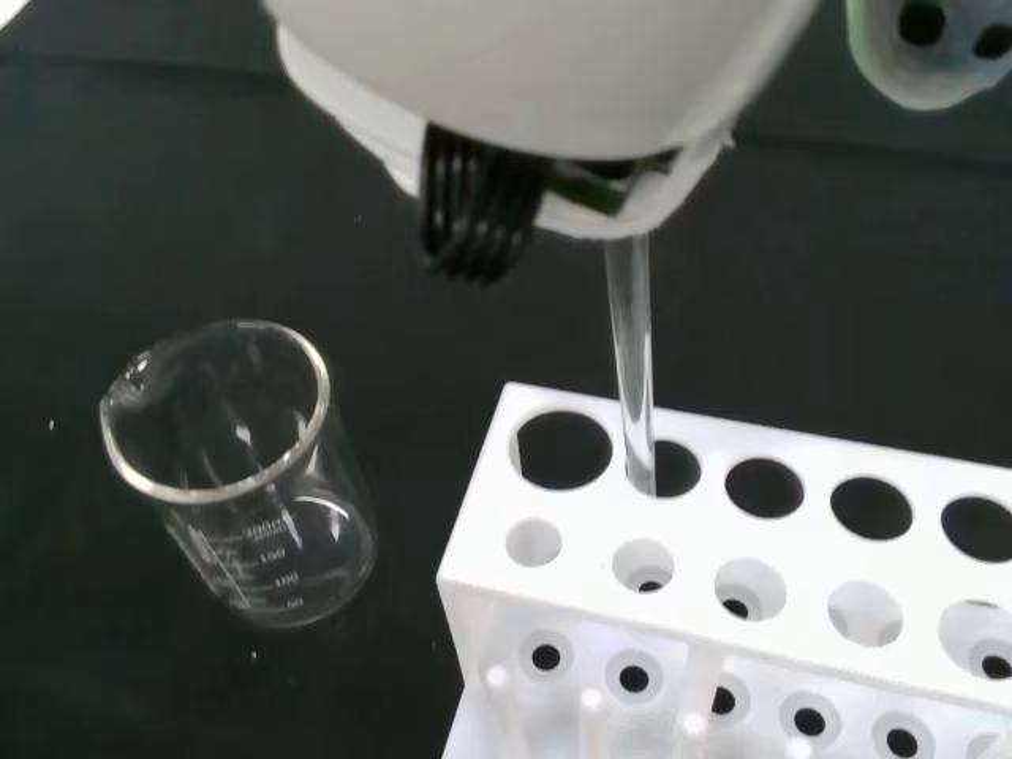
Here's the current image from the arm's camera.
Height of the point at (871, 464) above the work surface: 3.4 in.
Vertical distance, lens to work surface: 12.8 in.
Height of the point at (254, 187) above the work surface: 0.0 in.
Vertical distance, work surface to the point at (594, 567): 3.4 in.
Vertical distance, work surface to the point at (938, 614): 3.4 in.
